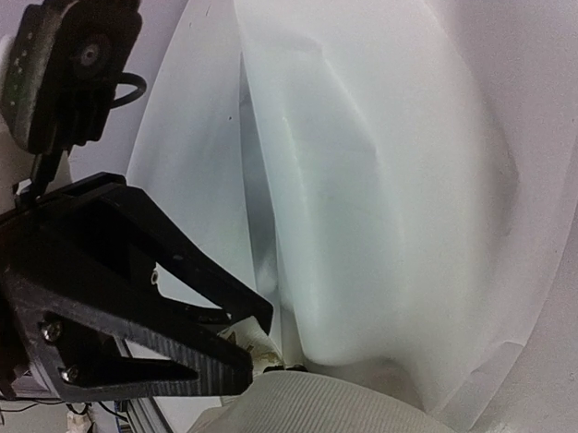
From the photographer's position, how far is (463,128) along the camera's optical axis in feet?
0.41

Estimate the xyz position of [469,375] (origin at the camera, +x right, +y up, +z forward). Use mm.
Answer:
(75, -66, 107)

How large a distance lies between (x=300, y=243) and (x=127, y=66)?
0.55 m

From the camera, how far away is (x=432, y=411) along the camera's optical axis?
0.11 m

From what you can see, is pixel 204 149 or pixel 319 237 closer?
pixel 319 237

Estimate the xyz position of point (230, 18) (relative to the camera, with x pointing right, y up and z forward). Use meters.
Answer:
(-0.071, 0.243, 0.333)

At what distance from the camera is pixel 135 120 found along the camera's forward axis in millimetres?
538

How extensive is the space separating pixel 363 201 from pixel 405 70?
0.07 m

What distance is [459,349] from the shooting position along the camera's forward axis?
4.44 inches

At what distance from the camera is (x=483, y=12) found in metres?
0.12

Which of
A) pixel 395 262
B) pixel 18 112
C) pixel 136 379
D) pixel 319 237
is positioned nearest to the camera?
pixel 18 112

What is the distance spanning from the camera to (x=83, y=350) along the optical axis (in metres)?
0.10

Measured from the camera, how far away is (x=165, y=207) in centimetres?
35.8

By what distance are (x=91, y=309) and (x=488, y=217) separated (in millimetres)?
147

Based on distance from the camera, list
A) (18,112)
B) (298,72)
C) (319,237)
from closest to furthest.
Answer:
1. (18,112)
2. (319,237)
3. (298,72)

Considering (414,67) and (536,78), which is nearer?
(536,78)

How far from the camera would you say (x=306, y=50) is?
20.0 cm

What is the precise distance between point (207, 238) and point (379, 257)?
0.555ft

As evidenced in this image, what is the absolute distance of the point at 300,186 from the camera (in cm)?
19.2

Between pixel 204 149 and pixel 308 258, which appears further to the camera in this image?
pixel 204 149

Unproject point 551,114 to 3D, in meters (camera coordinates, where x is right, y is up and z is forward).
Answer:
(0.109, 0.043, 0.096)

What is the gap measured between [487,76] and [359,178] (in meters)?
0.08
